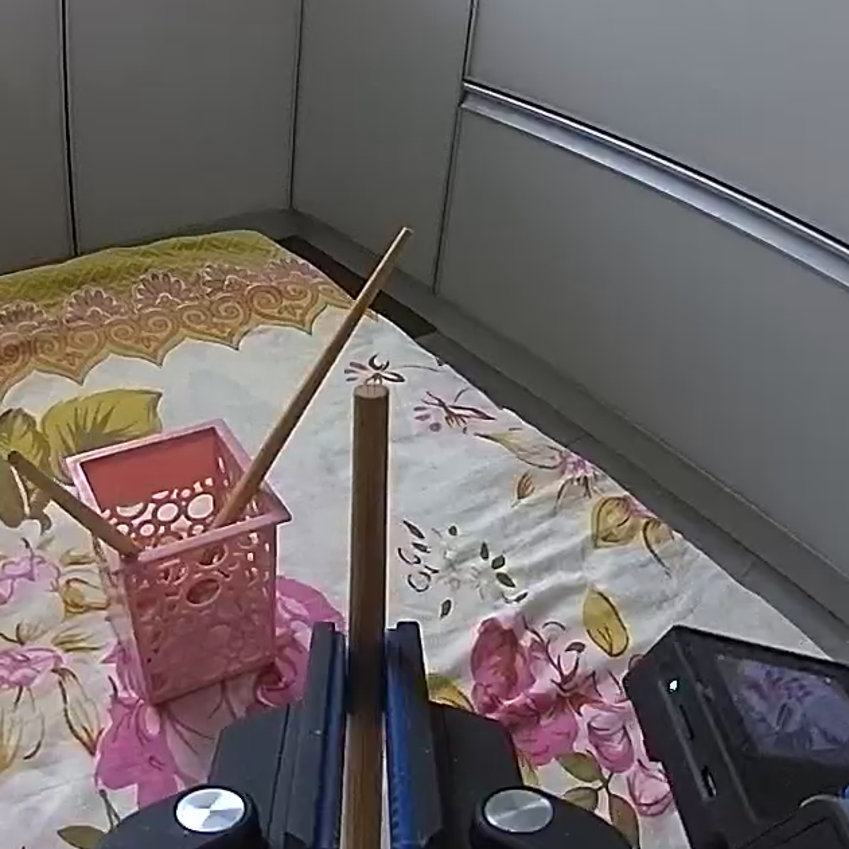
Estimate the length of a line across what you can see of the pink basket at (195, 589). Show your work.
Real size: about 11.9 cm
Edge pixels: (159, 435), (237, 673)
Size in the image = sqrt((237 - 159)^2 + (673 - 435)^2) = 250 px
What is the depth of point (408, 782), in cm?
8.8
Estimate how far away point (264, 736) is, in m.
0.099
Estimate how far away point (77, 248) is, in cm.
122.6
